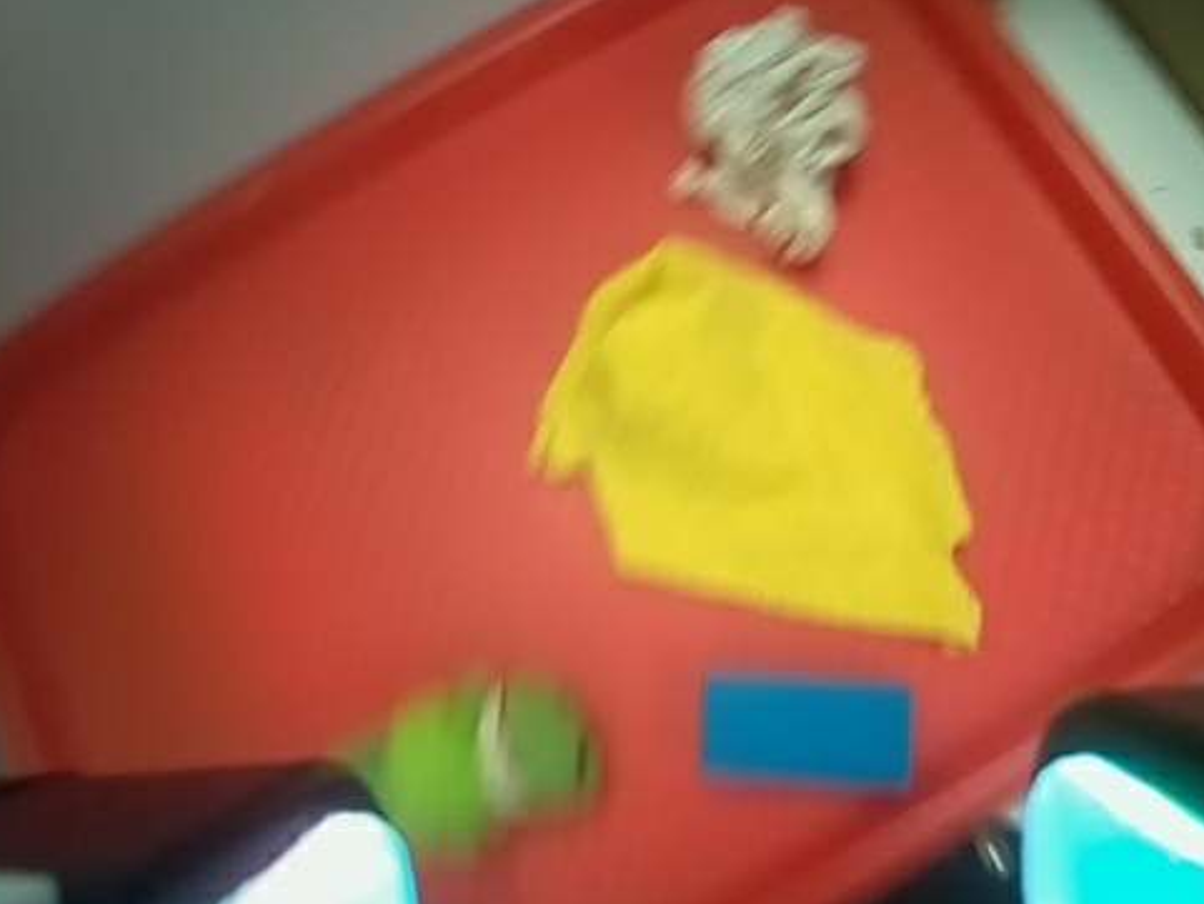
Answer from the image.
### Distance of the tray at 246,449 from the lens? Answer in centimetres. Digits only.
29.9

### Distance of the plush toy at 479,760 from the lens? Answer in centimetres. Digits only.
25.6

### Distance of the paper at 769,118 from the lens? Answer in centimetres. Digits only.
28.7

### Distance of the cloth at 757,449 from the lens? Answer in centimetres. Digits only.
28.1

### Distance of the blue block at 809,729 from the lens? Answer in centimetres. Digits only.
26.4

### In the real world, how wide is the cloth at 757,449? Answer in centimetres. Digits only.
10.6

